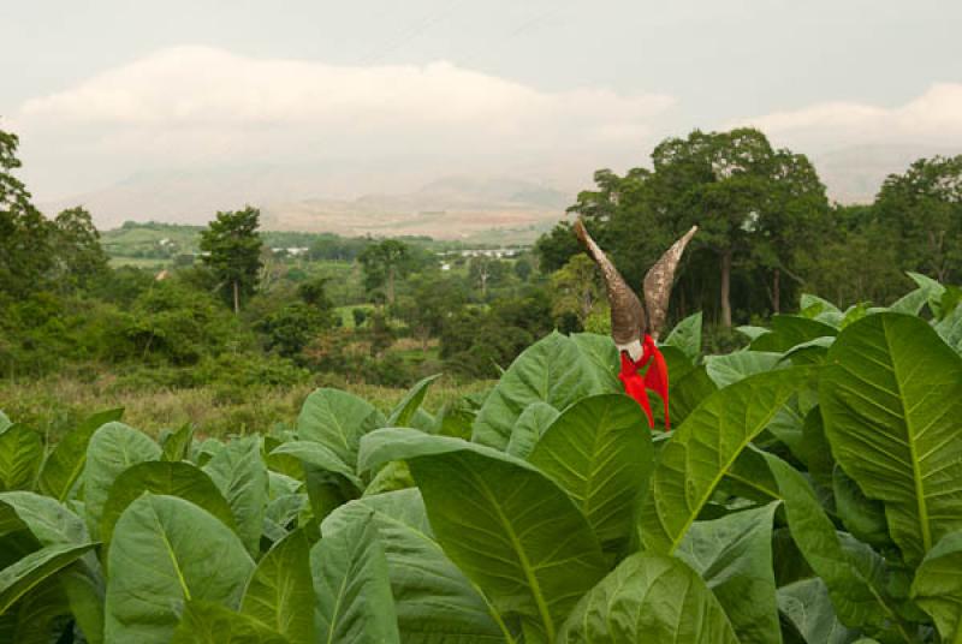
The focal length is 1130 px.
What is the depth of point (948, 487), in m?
2.21
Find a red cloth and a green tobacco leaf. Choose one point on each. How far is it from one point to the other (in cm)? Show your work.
Red cloth: pixel (647, 380), depth ≈ 301.1 cm
Green tobacco leaf: pixel (710, 451), depth ≈ 206.2 cm
Offset across the image ≈ 8.5 cm
Depth offset = 301.1 - 206.2 = 94.9 cm
Distance = sqrt(offset across the image^2 + depth offset^2) = sqrt(8.5^2 + 94.9^2) = 95.3 cm
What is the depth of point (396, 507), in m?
2.21
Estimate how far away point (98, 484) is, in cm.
253.2
